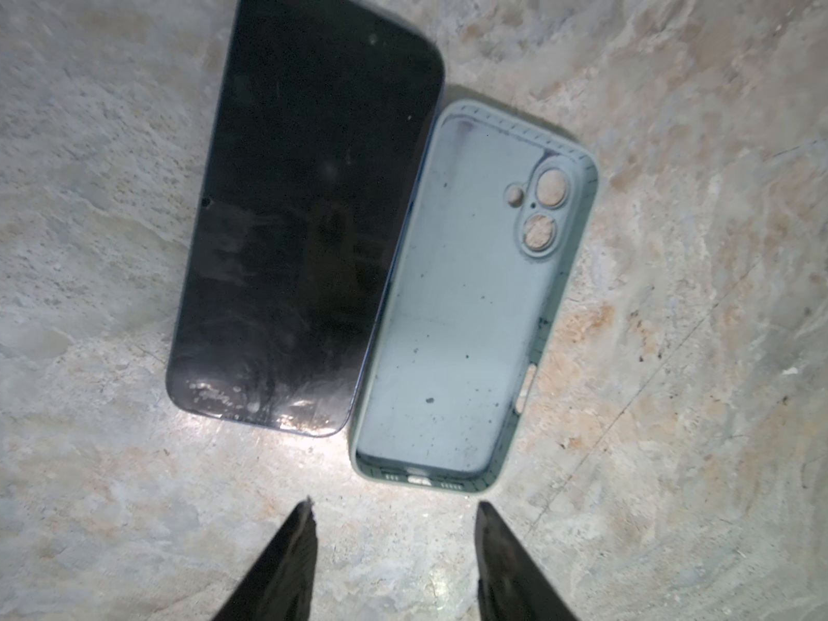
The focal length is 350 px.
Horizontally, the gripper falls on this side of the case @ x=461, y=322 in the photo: left
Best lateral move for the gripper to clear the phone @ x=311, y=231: right.
